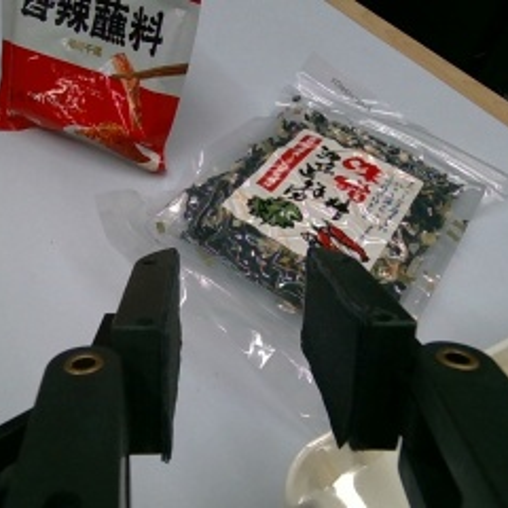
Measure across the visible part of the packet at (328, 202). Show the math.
True size ≈ 17.6 cm
Edge pixels: (224, 138), (441, 271)
Apparent size = √((441 - 224)² + (271 - 138)²) = 255 px
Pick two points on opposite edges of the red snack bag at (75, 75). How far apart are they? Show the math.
True size ≈ 13.2 cm
Edge pixels: (3, 69), (180, 86)
Apparent size = √((180 - 3)² + (86 - 69)²) = 178 px
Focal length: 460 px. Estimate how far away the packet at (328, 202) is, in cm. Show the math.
Depth = focal length · true size / apparent size = 460 · 17.6 / 255 = 31.7 cm
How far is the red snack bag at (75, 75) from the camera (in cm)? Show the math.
Depth = focal length · true size / apparent size = 460 · 13.2 / 178 = 34.1 cm
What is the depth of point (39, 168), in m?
0.34
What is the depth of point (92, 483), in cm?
4.9
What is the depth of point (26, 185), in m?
0.32
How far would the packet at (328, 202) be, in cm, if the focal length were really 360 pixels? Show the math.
Depth = focal length · true size / apparent size = 360 · 17.6 / 255 = 24.8 cm
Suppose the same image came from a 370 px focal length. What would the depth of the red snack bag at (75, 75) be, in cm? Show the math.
Depth = focal length · true size / apparent size = 370 · 13.2 / 178 = 27.4 cm
